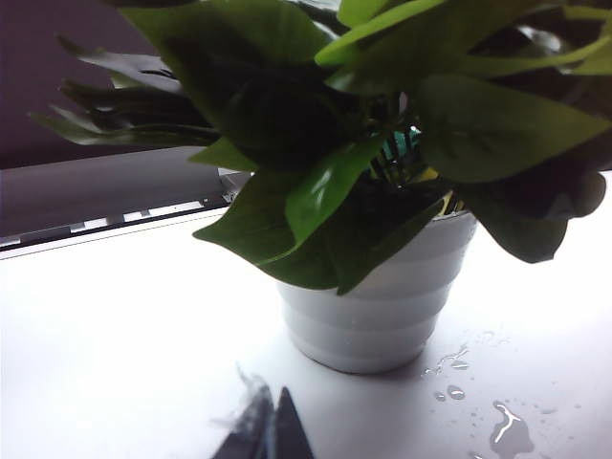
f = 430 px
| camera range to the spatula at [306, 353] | Not in this picture |
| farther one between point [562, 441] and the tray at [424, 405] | Not visible |
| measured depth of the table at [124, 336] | 0.343 metres |
